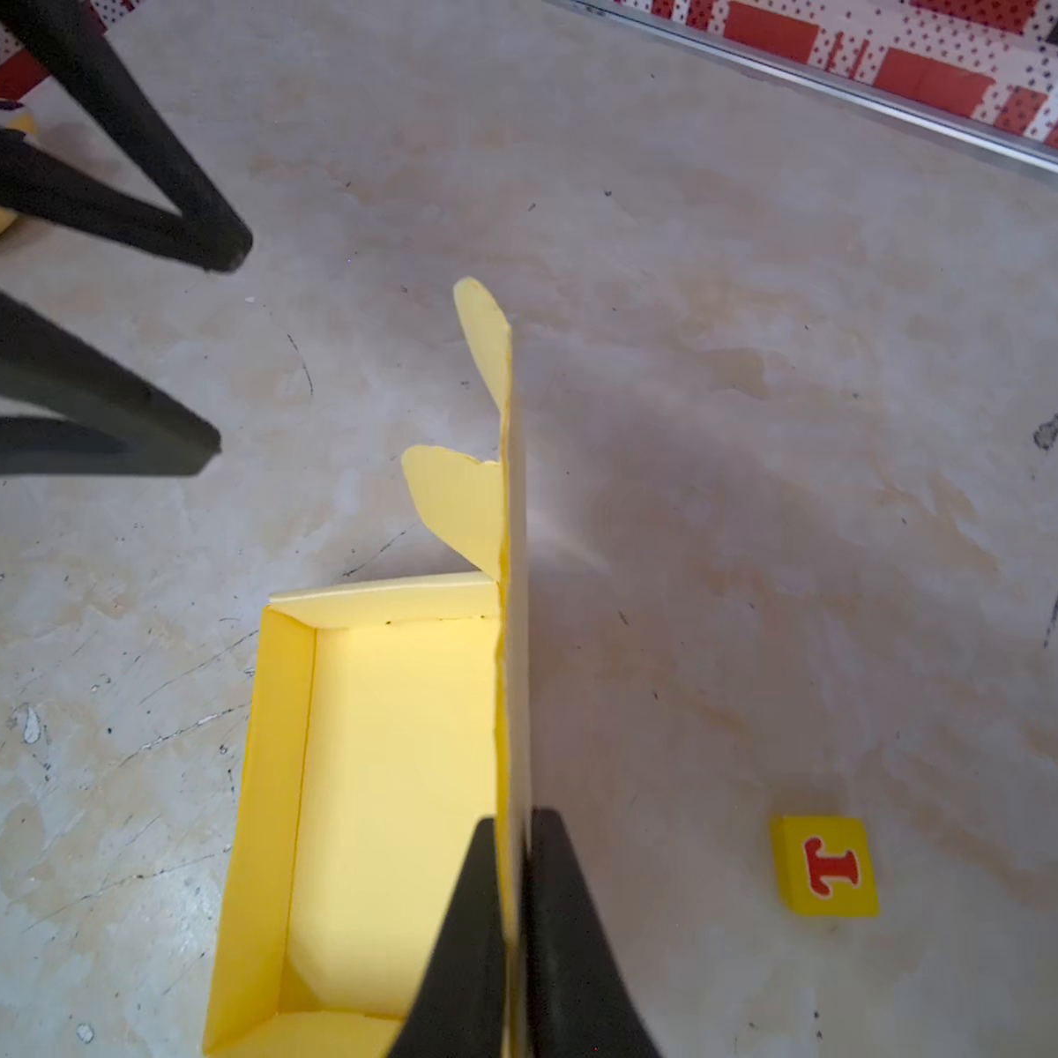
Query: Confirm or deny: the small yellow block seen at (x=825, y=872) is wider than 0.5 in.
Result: Yes.
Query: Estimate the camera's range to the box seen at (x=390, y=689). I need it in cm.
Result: 26.5 cm.
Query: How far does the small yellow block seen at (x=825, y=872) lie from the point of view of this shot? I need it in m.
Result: 0.213 m.
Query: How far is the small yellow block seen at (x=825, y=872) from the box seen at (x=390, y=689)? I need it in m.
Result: 0.181 m.
